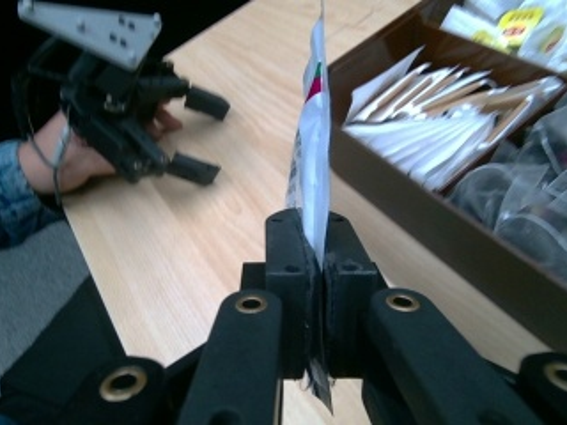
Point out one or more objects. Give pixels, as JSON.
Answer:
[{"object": "sachet", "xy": [310, 167]}]

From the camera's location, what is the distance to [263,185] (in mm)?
320

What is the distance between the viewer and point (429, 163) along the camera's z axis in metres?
0.227

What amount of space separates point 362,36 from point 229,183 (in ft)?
0.696

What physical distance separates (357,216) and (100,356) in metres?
0.258

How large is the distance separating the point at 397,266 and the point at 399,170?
6.8 cm

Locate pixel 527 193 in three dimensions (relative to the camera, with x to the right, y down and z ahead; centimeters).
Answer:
(12.8, -1.0, 20.5)

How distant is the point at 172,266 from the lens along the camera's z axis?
0.968ft

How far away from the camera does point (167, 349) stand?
0.849 ft

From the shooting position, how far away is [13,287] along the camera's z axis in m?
1.151

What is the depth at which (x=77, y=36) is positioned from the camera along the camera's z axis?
0.242m

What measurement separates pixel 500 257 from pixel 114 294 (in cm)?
26.2

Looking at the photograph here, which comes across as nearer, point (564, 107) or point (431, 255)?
point (564, 107)

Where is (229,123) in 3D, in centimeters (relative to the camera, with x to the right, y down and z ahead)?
(-5.3, -8.7, 37.3)

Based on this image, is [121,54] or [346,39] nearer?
[121,54]

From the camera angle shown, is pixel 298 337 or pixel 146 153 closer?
pixel 298 337

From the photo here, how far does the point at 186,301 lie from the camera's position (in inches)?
10.86

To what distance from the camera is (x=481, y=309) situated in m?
0.228
